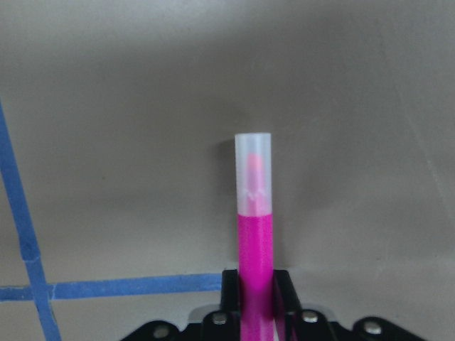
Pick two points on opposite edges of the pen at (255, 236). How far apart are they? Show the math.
True size ≈ 1.5 cm
Opposite edges: (238, 237), (272, 236)
Size in pixels = √((272 − 238)² + (237 − 236)²) = 34 px
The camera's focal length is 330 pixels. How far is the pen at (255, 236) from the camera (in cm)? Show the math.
Distance from the camera = focal length × true size ÷ size in pixels = 330 × 1.5 ÷ 34 = 14.6 cm
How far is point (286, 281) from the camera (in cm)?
14.4
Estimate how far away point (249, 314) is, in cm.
14.7
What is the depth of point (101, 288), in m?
0.18
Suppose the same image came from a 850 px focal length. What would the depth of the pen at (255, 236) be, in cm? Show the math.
Distance from the camera = focal length × true size ÷ size in pixels = 850 × 1.5 ÷ 34 = 37.5 cm
